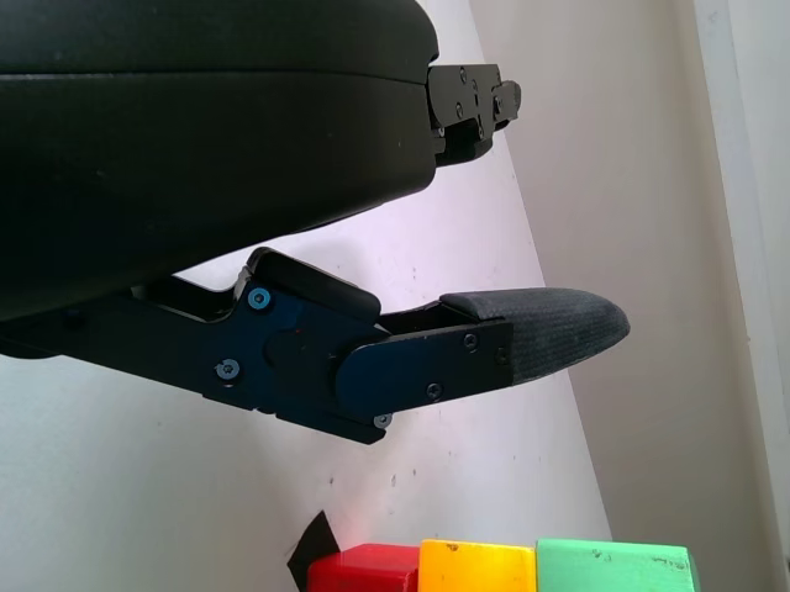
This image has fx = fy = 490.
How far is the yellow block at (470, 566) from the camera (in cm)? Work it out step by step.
True size ≈ 4.2 cm
Edges: (420, 566), (535, 566)
Size in pixels = 535 - 420 = 115 px
Distance from the camera = focal length × true size / size in pixels = 490 × 4.2 / 115 = 17.9 cm
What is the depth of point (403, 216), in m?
0.310
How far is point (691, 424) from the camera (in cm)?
56.3
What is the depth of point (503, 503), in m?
0.375
